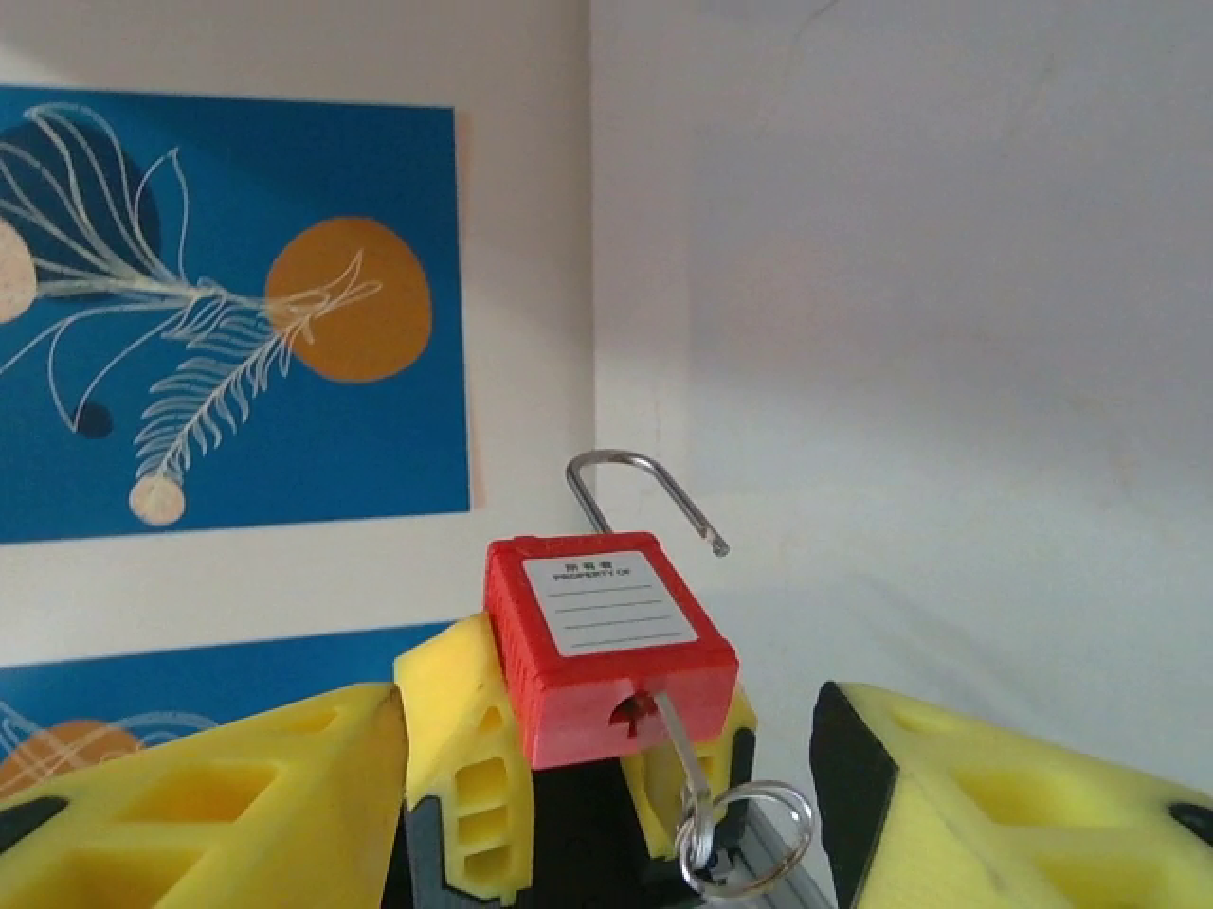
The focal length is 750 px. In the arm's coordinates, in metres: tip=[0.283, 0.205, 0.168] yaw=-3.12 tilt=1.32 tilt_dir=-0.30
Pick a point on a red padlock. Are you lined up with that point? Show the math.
Red padlock: at (599, 625)
Spot straight below the gripper: right of the image
Gap right in the image ≈ -0.042 m
Gap up in the image ≈ -0.004 m
Image right, in the arm's axes = (cos(yaw), sin(yaw)) = (cos(-3.12), sin(-3.12)) = (-1.000, -0.022)
Image up, in the arm's axes = (-sin(yaw), cos(yaw)) = (0.022, -1.000)
Move = gap right × image right + gap up × image up = -0.042 × (-1.000, -0.022) + (-0.004) × (0.022, -1.000) = (0.042, 0.005) m
Target = tip + move = (0.283, 0.205) + (0.042, 0.005) = (0.325, 0.210) m
Length of the move = √(0.042² + 0.005²) = 0.042 m
Lined up (within 0.02 m)? 0.042 ≥ 0.02, so no
